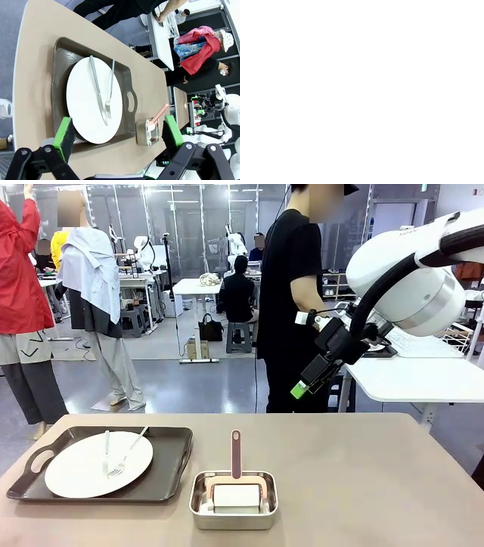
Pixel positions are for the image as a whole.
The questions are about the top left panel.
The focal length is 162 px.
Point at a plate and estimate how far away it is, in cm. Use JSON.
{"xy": [85, 108], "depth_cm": 42.9}
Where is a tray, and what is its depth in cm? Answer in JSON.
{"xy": [63, 59], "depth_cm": 41.2}
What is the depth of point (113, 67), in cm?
55.4
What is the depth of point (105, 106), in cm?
50.8
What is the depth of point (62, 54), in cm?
41.6
